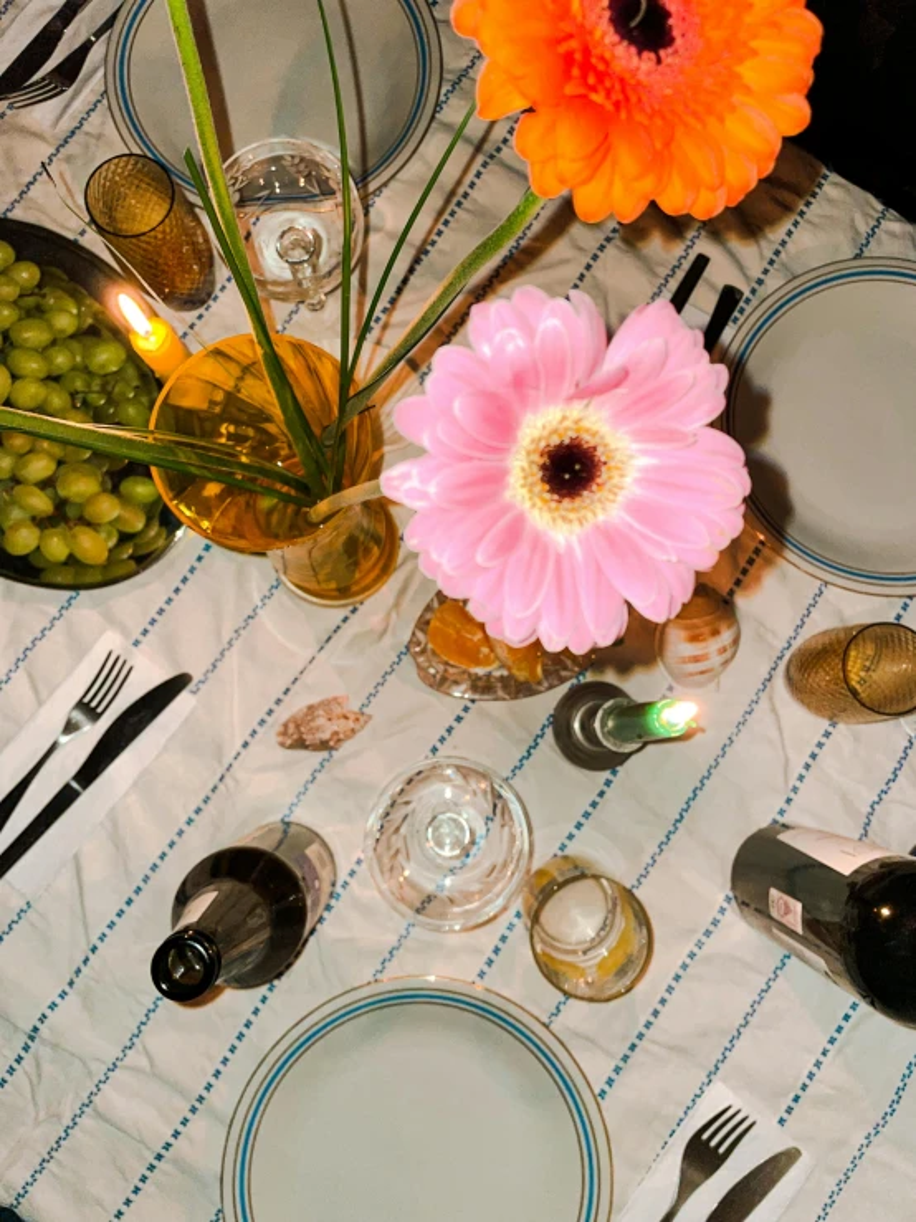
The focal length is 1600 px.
> Estimate the camera's range to the amber glass vase at column 262, row 435. [millimetres] Format: JSON
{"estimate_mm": 894}
> Is the seashell at column 698, row 640 nearer than 500 mm to the camera or not? Format: JSON
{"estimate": false}
> the depth at the lit candle at column 644, row 721 in millimetres? Format: JSON
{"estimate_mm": 882}
> What's the as-the-crow-flies distance from the seashell at column 698, row 640 to the point at column 129, row 1044 in millimetres? Format: JSON
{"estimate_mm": 434}
> Please tell me the depth of the amber drinking glass at column 152, row 229 as seen from the camera. [millimetres] Format: JSON
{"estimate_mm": 950}
